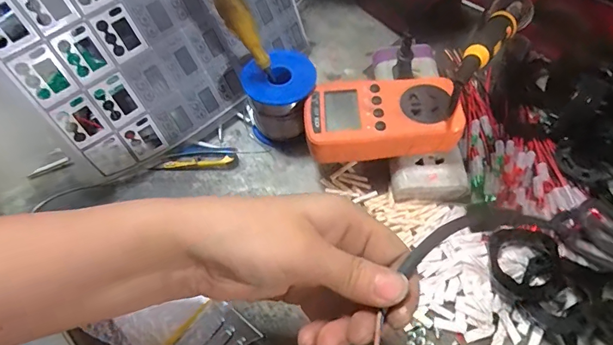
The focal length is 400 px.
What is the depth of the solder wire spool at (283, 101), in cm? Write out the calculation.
Edges: (279, 49), (279, 141)
Physical size ≈ 8.8 cm
Size in pixels = 141 - 49 = 92 px
Depth = focal length * physical size / size in pixels = 400 * 8.8 / 92 = 38.3 cm
